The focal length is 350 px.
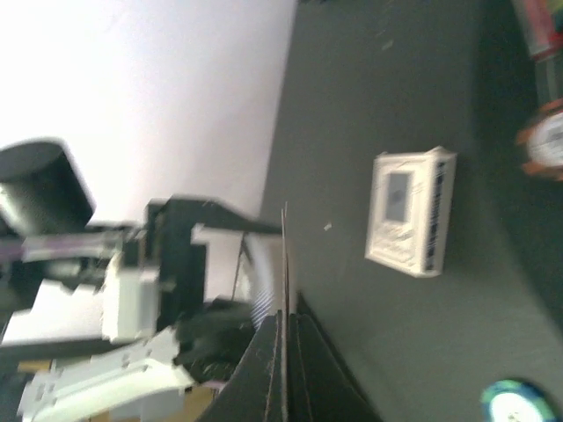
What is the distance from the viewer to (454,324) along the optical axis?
23.9 centimetres

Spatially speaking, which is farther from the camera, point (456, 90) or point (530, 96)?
point (456, 90)

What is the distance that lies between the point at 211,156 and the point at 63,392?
0.433 metres

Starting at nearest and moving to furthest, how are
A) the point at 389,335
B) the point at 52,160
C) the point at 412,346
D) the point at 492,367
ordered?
the point at 492,367 < the point at 52,160 < the point at 412,346 < the point at 389,335

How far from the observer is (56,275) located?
28.2 cm

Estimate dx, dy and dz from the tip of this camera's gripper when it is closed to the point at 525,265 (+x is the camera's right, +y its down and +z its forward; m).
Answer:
(0.138, -0.003, 0.099)

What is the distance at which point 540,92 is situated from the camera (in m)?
0.190

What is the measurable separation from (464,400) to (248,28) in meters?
0.598

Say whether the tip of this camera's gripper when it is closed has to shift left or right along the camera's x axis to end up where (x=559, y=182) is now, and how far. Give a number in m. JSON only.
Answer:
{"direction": "right", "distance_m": 0.146}

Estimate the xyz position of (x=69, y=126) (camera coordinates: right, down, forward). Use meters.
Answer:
(-0.354, -0.146, 0.578)

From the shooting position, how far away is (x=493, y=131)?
8.50 inches

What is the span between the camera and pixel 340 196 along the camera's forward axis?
1.273 ft

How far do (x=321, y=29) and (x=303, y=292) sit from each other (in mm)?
352

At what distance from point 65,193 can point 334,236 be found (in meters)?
0.268

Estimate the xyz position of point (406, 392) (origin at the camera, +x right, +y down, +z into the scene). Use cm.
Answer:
(10.5, 14.8, 27.9)

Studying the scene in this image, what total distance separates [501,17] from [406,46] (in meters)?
0.090

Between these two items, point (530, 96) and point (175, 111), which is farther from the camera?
point (175, 111)

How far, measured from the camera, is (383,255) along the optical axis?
0.285 m

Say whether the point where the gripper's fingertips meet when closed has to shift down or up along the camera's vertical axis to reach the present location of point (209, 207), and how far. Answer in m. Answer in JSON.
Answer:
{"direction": "up", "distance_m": 0.037}

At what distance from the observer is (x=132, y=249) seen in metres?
0.210

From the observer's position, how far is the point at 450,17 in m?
0.252

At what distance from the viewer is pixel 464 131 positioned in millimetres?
238

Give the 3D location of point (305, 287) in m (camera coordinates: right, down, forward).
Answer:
(0.037, 0.102, 0.464)

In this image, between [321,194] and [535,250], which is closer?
[535,250]

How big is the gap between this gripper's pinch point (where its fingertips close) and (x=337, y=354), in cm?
31.9

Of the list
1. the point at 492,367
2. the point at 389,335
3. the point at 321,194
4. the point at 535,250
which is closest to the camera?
the point at 535,250

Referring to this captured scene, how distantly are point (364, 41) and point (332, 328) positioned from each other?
0.314 metres
